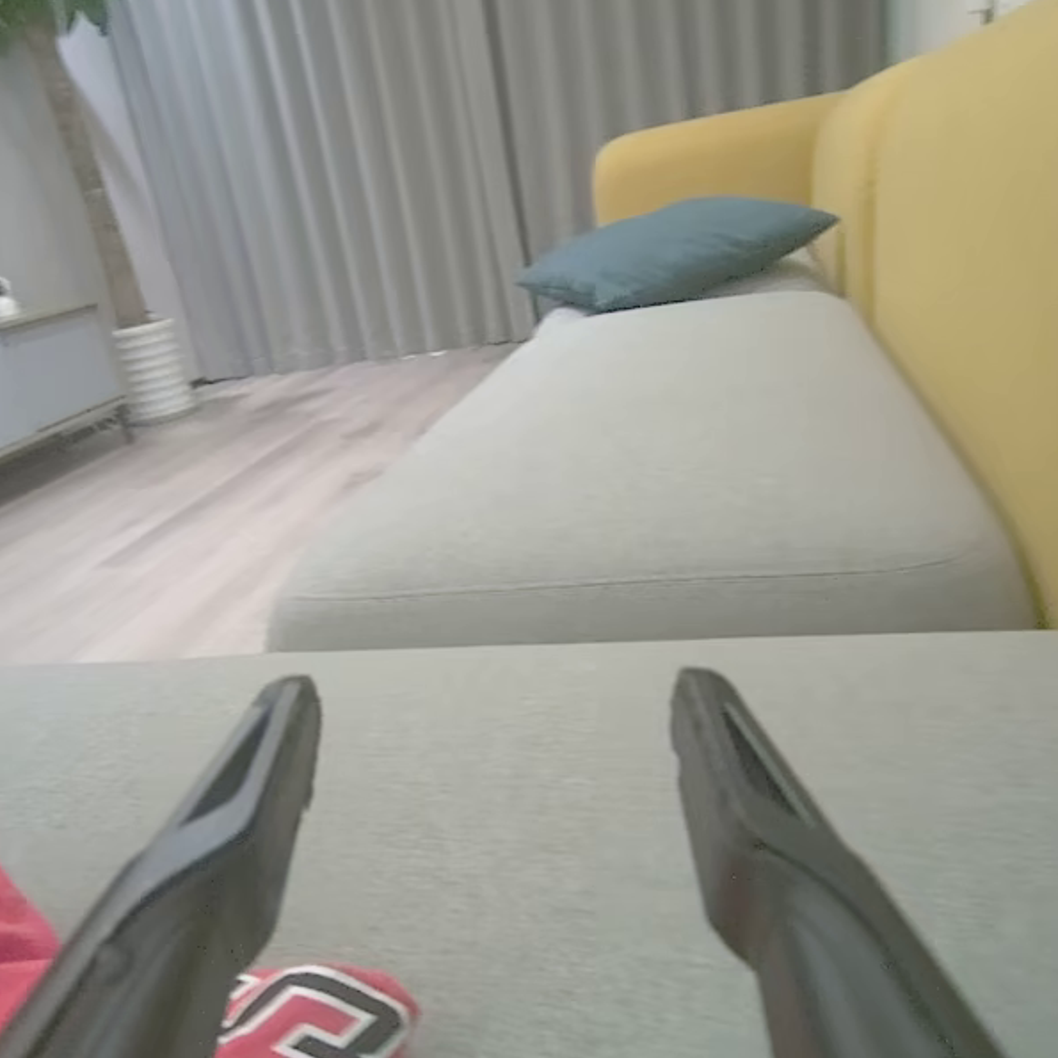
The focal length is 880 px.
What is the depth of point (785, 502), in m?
0.63
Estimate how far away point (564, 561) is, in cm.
62.8
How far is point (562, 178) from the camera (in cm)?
345.1
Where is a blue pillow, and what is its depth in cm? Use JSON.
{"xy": [706, 242], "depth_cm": 158.3}
